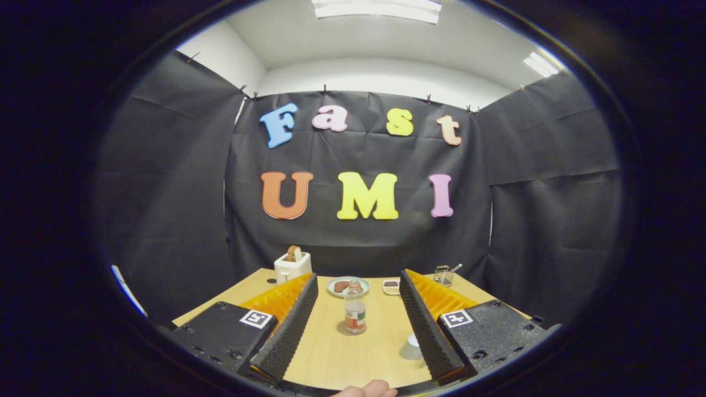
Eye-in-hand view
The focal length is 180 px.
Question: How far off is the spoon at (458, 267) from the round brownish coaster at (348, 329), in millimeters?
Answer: 646 mm

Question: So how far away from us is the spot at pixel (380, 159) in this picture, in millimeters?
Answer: 1015 mm

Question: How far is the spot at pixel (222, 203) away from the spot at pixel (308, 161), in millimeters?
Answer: 612 mm

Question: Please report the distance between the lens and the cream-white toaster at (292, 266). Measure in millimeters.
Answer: 655 mm

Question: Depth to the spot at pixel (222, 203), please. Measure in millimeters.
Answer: 870 mm

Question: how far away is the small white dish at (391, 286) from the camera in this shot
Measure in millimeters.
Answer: 718 mm

